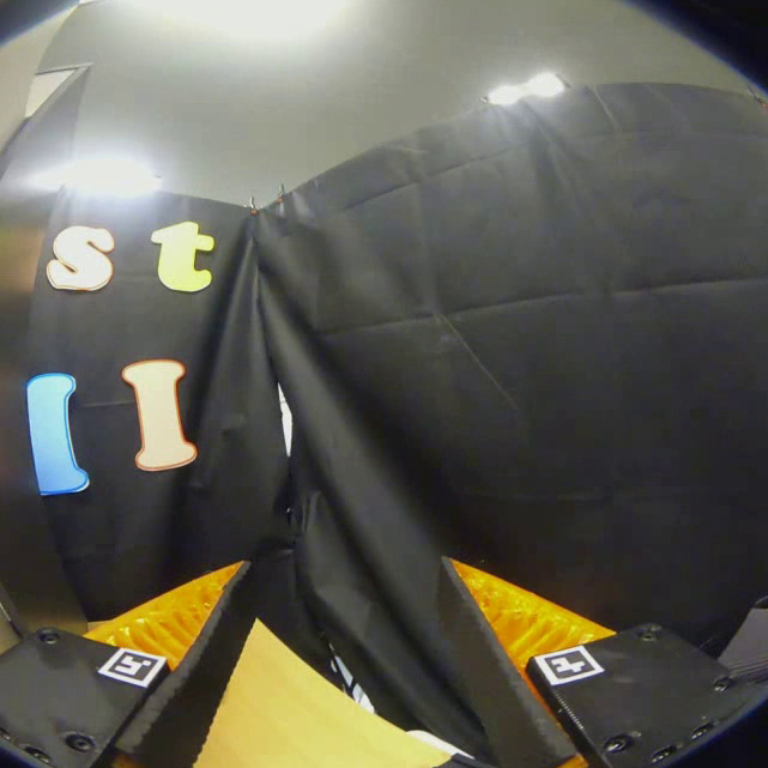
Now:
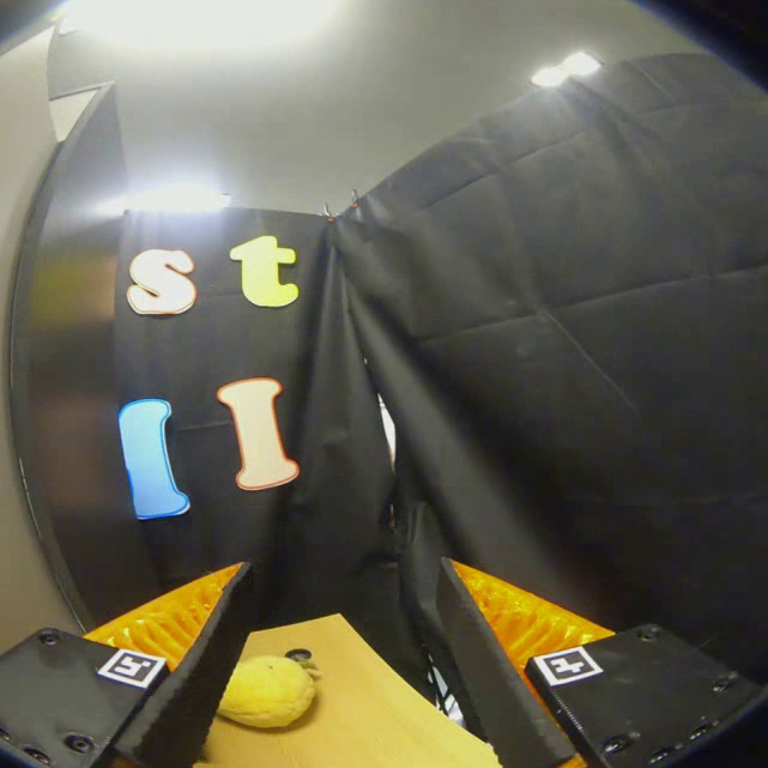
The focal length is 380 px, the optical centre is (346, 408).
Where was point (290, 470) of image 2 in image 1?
[188, 452]
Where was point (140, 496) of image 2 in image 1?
[43, 471]
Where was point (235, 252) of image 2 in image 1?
[156, 235]
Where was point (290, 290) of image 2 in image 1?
[204, 276]
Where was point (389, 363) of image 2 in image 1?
[291, 354]
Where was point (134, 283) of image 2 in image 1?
[55, 257]
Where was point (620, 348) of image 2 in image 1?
[509, 352]
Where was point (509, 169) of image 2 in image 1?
[433, 180]
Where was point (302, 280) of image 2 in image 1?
[217, 268]
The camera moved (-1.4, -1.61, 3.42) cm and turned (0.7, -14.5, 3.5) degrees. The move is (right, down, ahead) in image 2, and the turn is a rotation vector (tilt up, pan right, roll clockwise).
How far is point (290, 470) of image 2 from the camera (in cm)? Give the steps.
Match in image 1: (188, 452)
Lens distortion: too large to triangulate
Estimated depth: about 93.6 cm
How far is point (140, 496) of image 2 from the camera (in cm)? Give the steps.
Match in image 1: (43, 471)
Lens distortion: too large to triangulate
Estimated depth: about 69.4 cm
